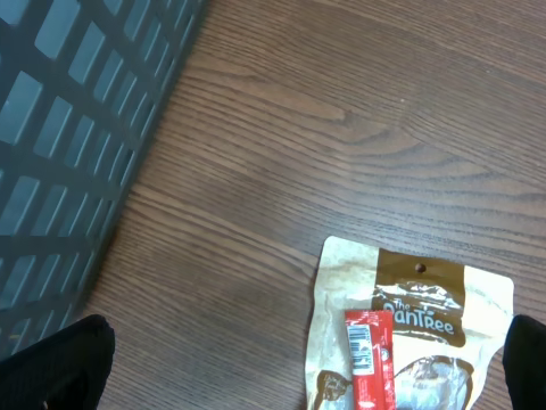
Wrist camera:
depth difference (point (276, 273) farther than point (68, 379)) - 21.3 cm.
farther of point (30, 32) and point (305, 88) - Point (305, 88).
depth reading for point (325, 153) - 30.3 cm.
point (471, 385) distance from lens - 26.1 cm.
